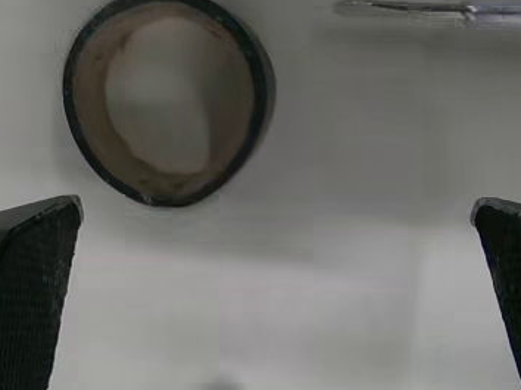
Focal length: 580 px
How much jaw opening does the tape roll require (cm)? about 4.4 centimeters
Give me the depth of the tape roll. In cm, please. about 12.4 centimeters
